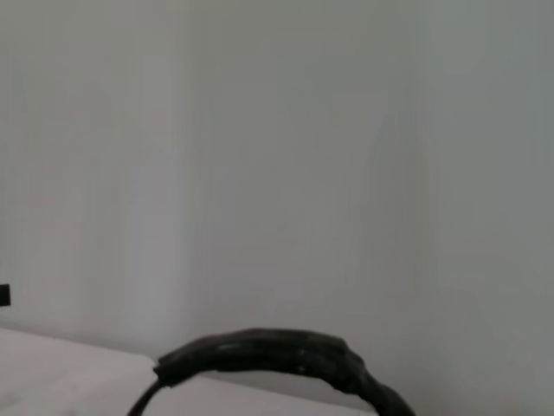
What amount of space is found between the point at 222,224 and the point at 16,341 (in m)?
0.328

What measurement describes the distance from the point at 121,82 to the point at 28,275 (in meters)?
0.286

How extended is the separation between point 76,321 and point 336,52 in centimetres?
44.7

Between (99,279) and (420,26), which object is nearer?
(420,26)

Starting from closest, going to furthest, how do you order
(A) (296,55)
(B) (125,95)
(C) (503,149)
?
(C) (503,149) < (A) (296,55) < (B) (125,95)

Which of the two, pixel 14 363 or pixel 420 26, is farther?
pixel 14 363

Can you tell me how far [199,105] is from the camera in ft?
1.777

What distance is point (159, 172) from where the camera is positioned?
0.573m

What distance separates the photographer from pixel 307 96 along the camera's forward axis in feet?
1.557

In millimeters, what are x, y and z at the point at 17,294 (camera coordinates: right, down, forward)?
(-347, 111, 693)

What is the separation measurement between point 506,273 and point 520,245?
0.94 inches

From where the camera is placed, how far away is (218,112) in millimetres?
530

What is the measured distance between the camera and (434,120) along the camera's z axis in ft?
1.374

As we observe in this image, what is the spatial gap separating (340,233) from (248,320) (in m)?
0.133

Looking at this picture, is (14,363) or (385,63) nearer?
(385,63)

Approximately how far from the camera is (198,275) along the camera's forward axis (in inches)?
21.59

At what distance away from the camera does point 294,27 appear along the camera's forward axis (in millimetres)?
476

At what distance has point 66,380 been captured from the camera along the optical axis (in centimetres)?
52.2

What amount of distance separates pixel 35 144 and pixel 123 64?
0.550 feet

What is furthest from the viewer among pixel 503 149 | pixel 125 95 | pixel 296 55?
pixel 125 95

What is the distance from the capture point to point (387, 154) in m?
0.441

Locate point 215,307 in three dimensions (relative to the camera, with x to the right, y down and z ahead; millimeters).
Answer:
(-69, 101, 538)

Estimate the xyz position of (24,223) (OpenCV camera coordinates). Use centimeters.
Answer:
(-33.0, 1.8, 67.6)
